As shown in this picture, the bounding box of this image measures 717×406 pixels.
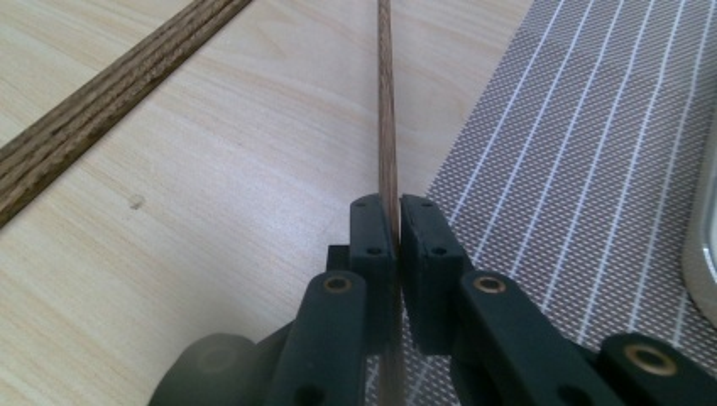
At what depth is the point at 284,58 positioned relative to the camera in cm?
16.6

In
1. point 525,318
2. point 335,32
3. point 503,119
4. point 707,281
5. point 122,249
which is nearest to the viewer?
point 525,318

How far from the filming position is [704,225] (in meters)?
0.108

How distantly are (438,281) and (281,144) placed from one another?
3.68 inches

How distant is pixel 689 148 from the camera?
0.466 ft

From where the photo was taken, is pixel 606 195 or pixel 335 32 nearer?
pixel 606 195

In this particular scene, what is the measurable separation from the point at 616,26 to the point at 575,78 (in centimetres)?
4.2

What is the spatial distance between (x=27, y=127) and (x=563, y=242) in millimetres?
210

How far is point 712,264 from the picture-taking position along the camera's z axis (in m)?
0.103

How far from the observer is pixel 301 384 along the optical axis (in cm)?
4.8

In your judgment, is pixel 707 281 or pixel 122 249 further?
pixel 122 249

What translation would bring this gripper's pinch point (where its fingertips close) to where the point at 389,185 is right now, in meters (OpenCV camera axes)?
(0.002, -0.013, 0.017)

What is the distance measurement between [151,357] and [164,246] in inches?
1.44

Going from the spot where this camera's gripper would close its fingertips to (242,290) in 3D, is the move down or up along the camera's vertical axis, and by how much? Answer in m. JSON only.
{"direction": "down", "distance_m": 0.023}

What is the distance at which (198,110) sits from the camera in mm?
154

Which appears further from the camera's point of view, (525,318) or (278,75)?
(278,75)

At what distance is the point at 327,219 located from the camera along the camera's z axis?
0.133 meters

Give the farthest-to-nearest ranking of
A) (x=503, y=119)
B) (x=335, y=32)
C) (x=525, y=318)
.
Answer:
(x=335, y=32) → (x=503, y=119) → (x=525, y=318)

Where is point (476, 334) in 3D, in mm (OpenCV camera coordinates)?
(20, 23, 63)

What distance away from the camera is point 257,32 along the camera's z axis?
17.4cm

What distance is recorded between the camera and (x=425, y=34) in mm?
171

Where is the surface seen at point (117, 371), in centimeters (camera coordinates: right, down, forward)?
(-7.4, 5.2, 11.3)

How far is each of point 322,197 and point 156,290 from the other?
2.53 inches

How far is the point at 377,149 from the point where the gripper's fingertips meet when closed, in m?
0.042

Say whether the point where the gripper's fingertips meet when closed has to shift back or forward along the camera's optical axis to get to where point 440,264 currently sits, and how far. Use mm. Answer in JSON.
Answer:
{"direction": "back", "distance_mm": 37}

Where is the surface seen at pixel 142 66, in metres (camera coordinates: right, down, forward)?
(-0.094, -0.059, 0.159)
